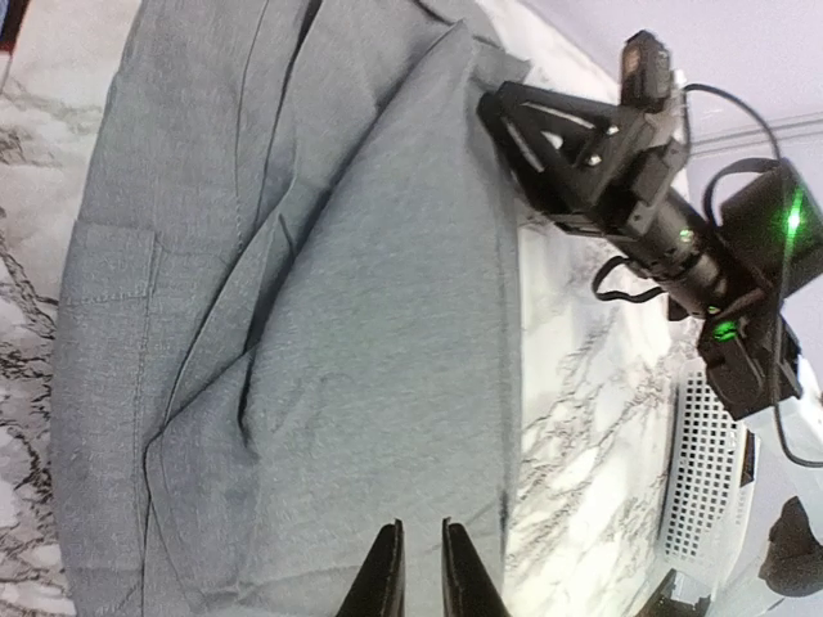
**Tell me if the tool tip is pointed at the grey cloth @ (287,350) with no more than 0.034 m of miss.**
No.

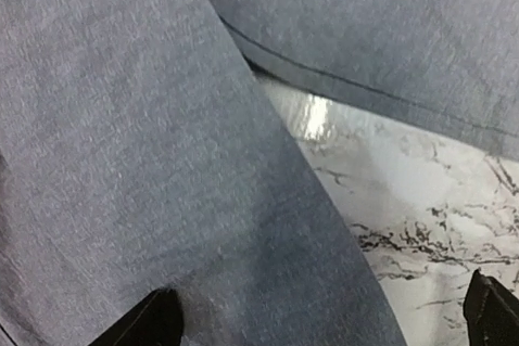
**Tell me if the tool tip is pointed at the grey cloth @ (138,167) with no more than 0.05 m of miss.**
No.

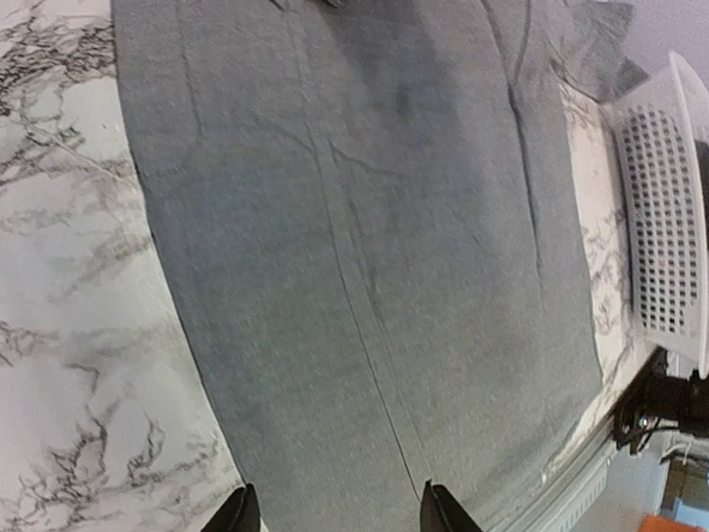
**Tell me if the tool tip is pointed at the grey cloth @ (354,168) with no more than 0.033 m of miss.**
No.

